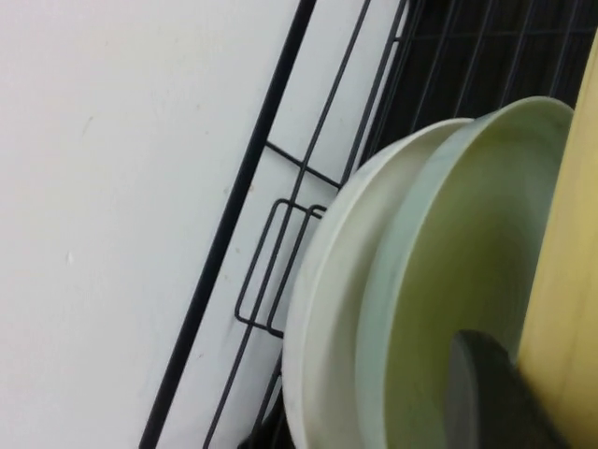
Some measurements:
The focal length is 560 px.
Of the mint plate at [458, 243] and point [89, 32], which lies nearer to the camera?

Looks like the mint plate at [458, 243].

how far is the mint plate at [458, 243] from point [112, 144] in real life

Roughly 7.9 inches in a straight line.

I wonder if point [112, 144] is further away from the camera than point [503, 325]. Write 1 for yes and 0 for no.

1

how much behind point [570, 383] is point [47, 189]

7.9 inches, approximately.

What's the spatial distance between point [503, 325] and point [310, 49]?

It comes to 9.8 inches.

How far back from the lens is point [337, 293]?

I'd estimate 8.6 inches.

i need the depth for point [310, 49]

Close to 16.3 inches.

